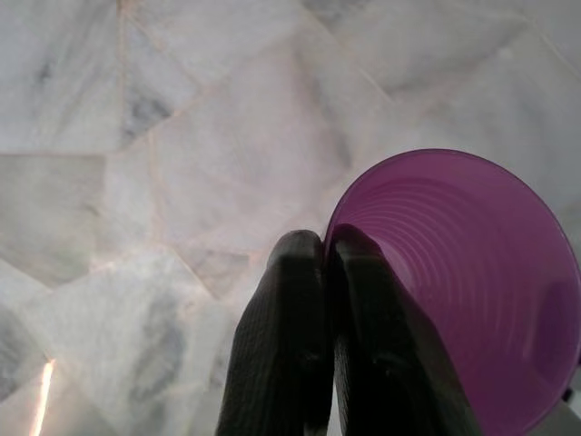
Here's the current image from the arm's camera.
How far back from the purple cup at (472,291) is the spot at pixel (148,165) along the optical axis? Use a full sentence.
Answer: Taking the purple cup at (472,291) as the reference, the spot at pixel (148,165) is farther away by 54.8 centimetres.
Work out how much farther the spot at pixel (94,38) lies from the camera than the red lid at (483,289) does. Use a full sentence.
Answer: I can't see the red lid here.
